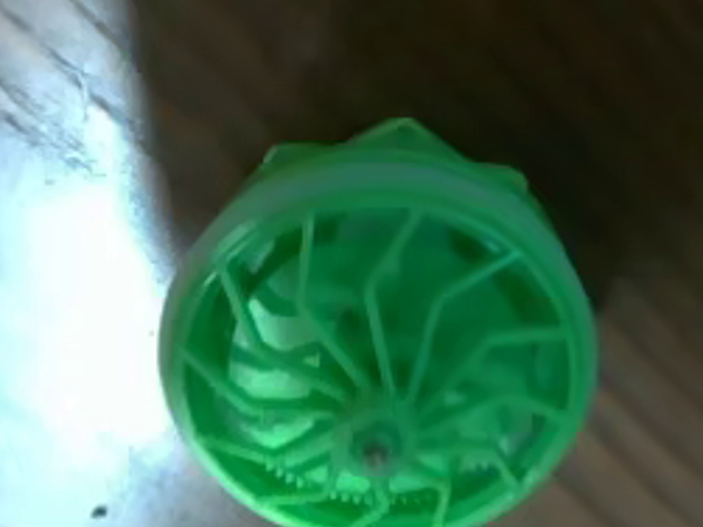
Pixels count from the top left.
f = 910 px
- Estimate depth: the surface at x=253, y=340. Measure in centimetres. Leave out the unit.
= 10.4
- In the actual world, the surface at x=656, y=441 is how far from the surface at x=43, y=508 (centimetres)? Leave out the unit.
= 9.6
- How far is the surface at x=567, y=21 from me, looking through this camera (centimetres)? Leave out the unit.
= 11.1
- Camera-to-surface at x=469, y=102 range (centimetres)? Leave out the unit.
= 11.7
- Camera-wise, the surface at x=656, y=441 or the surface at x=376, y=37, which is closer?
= surface at x=376, y=37
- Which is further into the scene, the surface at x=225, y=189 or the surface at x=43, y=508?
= surface at x=43, y=508
